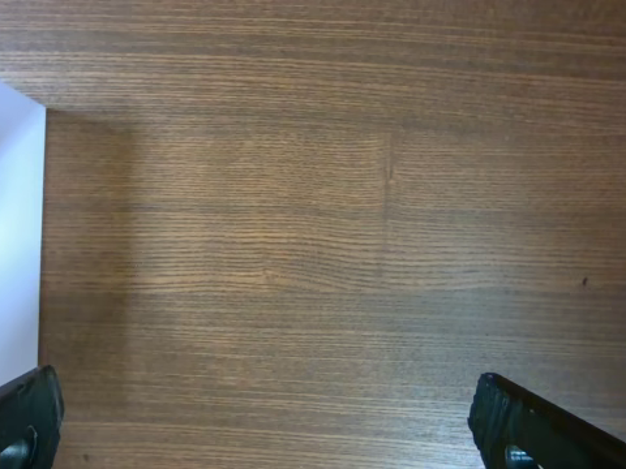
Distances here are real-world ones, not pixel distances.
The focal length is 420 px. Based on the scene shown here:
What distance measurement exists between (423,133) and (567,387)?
7.60 inches

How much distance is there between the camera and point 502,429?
0.086 meters

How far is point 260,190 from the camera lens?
0.266m

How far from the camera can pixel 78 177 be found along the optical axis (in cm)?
25.2

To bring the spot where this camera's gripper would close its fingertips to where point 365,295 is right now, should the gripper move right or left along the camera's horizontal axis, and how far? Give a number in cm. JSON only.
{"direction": "right", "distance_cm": 4.2}

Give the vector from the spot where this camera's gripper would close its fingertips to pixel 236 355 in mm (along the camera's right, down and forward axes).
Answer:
(-40, 42, 171)

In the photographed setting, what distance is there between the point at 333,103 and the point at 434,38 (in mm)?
80

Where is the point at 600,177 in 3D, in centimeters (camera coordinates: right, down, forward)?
(18.9, -3.8, 29.6)

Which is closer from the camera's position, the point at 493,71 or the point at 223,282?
the point at 223,282

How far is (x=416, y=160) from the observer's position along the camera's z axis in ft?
0.917

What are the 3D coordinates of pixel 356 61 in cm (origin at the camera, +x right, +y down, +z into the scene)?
(2.8, -11.1, 27.4)

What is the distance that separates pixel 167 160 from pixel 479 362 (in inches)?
9.42

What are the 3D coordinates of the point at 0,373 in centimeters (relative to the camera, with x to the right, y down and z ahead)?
(-16.2, 7.2, 20.4)

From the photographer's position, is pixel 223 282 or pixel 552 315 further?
pixel 552 315

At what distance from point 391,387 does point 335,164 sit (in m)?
0.148

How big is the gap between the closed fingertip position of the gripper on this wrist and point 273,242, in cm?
17.6

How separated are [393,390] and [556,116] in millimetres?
209

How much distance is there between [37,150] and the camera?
23.9cm

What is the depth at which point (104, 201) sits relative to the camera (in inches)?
9.99

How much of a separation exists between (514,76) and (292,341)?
0.226 m

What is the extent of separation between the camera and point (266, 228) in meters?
0.267

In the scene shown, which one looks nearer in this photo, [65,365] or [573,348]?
[65,365]

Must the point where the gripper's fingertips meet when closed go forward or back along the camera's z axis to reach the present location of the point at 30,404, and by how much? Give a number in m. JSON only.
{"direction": "back", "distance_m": 0.017}

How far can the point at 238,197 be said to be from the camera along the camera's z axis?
0.868 feet

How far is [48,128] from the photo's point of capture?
0.249m
